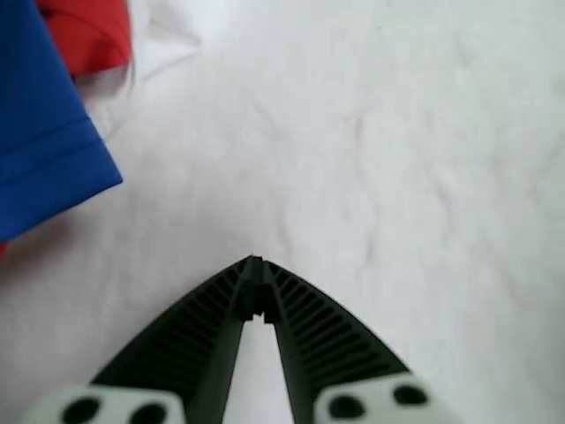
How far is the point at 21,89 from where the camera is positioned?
92 mm

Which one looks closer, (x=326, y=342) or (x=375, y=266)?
(x=326, y=342)

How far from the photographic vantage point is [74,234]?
0.474 ft

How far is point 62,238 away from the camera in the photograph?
144mm

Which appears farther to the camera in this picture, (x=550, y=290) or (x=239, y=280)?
(x=550, y=290)

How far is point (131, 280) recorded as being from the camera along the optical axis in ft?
0.469

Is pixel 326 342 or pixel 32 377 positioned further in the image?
pixel 32 377

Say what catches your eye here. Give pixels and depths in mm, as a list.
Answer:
- blue shirt [44,160]: 94 mm
- red shirt [87,35]: 111 mm
- bare white bench [398,132]: 143 mm

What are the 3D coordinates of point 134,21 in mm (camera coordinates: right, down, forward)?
(-46, -60, 125)

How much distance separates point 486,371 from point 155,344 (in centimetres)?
11.3

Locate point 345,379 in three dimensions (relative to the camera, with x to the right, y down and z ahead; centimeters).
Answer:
(1.3, 3.3, 7.9)

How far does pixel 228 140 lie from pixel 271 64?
32 millimetres

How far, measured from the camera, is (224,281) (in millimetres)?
115

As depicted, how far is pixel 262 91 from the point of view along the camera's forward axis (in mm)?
145

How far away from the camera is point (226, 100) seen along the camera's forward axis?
0.145 meters

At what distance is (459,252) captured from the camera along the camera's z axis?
140mm

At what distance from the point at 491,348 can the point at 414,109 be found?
3.43 inches

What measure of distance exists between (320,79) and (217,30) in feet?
0.136
